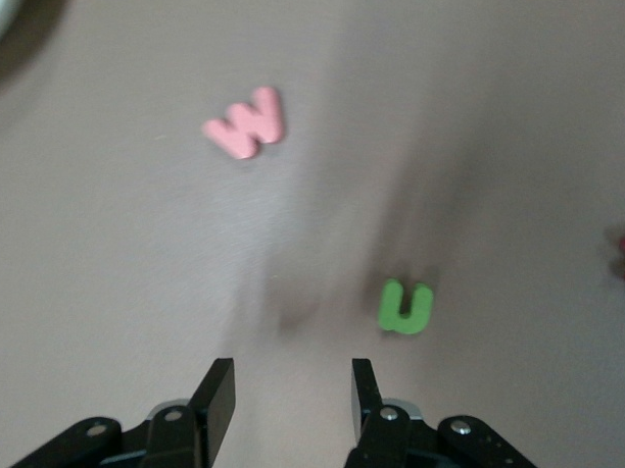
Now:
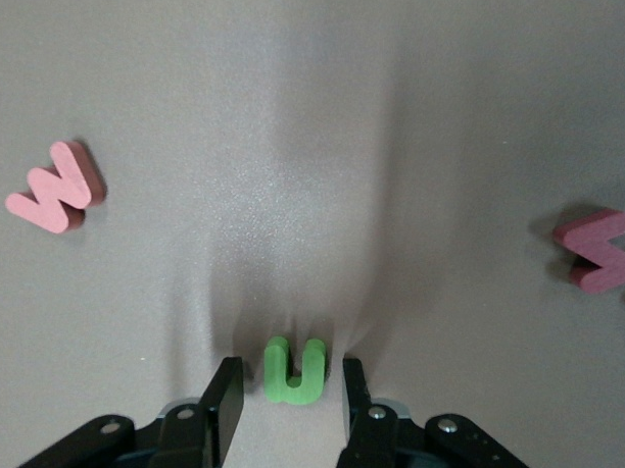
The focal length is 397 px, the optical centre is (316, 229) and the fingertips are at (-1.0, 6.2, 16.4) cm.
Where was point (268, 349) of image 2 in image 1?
[385, 286]
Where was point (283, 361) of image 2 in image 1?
[398, 297]
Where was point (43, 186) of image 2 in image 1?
[242, 119]
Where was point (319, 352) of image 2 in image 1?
[429, 291]
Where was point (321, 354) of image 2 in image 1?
[430, 293]
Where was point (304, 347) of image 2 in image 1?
[415, 287]
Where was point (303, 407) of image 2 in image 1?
[410, 336]
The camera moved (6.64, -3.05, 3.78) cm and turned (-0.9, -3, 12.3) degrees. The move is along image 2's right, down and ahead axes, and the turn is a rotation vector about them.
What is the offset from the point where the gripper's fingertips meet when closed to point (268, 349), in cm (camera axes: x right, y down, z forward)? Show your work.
In image 1: (385, 286)
Lens distortion: small
Corrected for the turn = (385, 286) rotated by (0.9, 3, -12.3) degrees = (416, 262)
Disparity in x = 416 − 268 = 148 px
Pixels from centre = 416 − 316 = 100 px
Depth = (focal length × move right − pixels from centre × move ahead) / disparity = (397 × 6.64 − 100 × 3.78) / 148 = (2636.08 − 378) / 148 = 2258.08 / 148 = 15.3 cm
Right of the camera = (x − centre x) × depth / focal length = (268 − 316) × 15.3 / 397 = -1.8 cm
Down from the camera = (y − centre y) × depth / focal length = (349 − 229) × 15.3 / 397 = 4.6 cm
From the fingertips = (right, down, depth) − fingertips = (-1.8, 4.6, 15.3) − (-1.0, 6.2, 16.4) = (-0.8, -1.6, -1.1) cm
Would the fingertips close on that exact spot? maybe
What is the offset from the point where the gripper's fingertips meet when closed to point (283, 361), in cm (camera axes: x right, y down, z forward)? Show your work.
In image 1: (398, 297)
Lens distortion: small
Corrected for the turn = (398, 297) rotated by (0.9, 3, -12.3) degrees = (432, 270)
Disparity in x = 432 − 283 = 149 px
Pixels from centre = 432 − 316 = 116 px
Depth = (focal length × move right − pixels from centre × move ahead) / disparity = (397 × 6.64 − 116 × 3.78) / 149 = (2636.08 − 438.48) / 149 = 2197.6 / 149 = 14.7 cm
Right of the camera = (x − centre x) × depth / focal length = (283 − 316) × 14.7 / 397 = -1.2 cm
Down from the camera = (y − centre y) × depth / focal length = (361 − 229) × 14.7 / 397 = 4.9 cm
From the fingertips = (right, down, depth) − fingertips = (-1.2, 4.9, 14.7) − (-1.0, 6.2, 16.4) = (-0.2, -1.3, -1.7) cm
Would the fingertips close on that exact spot? maybe
